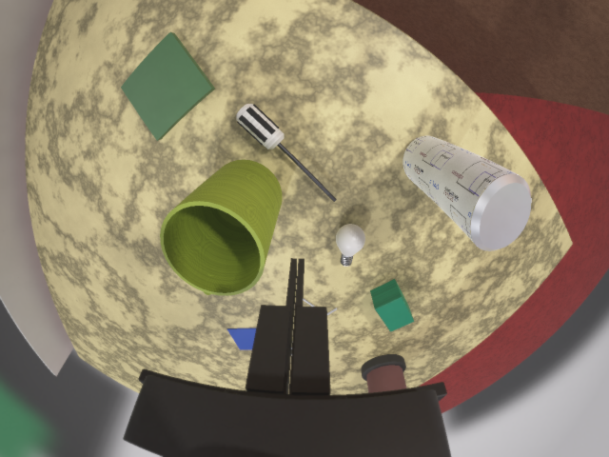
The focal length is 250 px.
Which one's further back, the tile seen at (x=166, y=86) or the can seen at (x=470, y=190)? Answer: the tile
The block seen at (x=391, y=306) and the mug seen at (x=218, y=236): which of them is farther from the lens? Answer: the block
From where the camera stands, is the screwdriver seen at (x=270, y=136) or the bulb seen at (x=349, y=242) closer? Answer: the screwdriver
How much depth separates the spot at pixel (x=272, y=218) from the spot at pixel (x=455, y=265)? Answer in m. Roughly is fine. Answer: 0.10 m
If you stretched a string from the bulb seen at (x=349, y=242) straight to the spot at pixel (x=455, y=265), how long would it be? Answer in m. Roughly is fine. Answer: 0.18 m
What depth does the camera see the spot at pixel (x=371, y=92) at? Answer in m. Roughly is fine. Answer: 0.20 m
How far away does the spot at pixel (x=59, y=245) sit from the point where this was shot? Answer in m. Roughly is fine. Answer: 0.31 m
